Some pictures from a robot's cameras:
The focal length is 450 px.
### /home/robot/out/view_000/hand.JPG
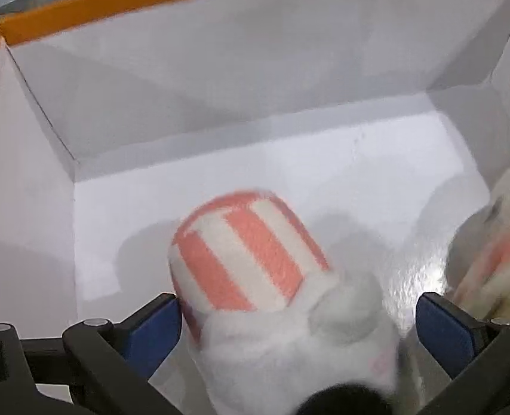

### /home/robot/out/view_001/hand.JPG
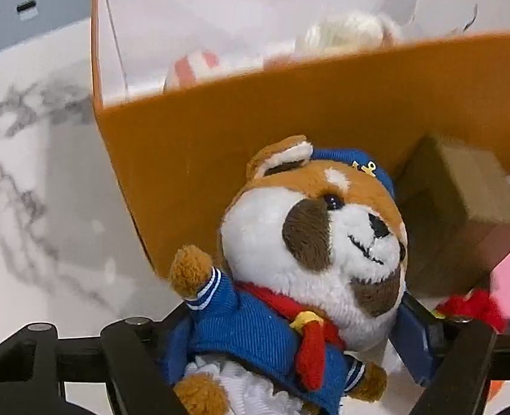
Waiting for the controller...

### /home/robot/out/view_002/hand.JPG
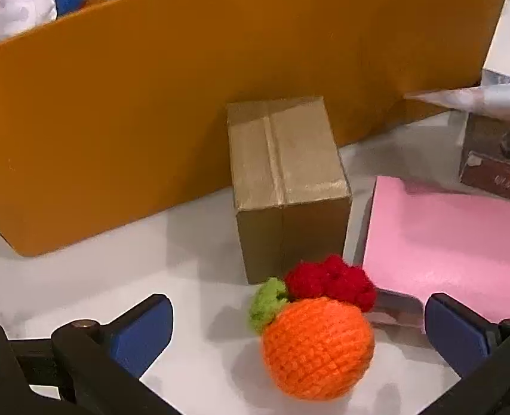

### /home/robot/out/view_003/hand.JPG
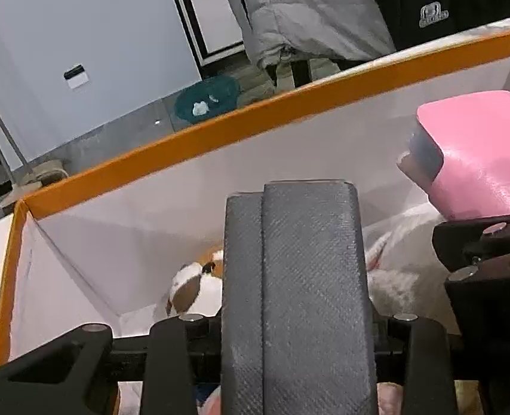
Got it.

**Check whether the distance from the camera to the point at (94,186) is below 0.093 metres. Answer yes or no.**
no

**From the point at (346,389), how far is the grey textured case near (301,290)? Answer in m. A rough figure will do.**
0.02

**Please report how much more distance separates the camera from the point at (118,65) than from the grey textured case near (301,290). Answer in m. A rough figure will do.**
1.56

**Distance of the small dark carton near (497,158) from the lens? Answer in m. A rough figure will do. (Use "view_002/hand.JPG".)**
0.20

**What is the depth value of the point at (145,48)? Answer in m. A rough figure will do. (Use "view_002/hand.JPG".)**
0.16

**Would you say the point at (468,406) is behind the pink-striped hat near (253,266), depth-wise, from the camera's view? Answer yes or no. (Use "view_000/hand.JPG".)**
no

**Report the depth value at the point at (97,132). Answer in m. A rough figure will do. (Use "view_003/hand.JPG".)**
1.81

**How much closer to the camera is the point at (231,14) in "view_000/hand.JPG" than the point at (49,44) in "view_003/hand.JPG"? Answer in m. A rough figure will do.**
1.27

